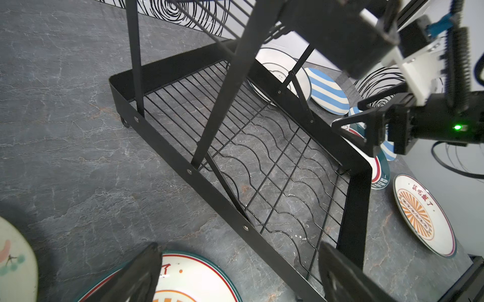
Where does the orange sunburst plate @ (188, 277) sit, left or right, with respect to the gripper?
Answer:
left
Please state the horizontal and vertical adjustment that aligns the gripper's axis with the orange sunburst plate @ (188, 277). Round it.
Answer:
0.06 m left, 0.12 m down
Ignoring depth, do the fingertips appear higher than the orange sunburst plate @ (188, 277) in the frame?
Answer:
yes
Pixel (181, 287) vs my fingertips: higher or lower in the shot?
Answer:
lower
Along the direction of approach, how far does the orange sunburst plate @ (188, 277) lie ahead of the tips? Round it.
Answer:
0.05 m
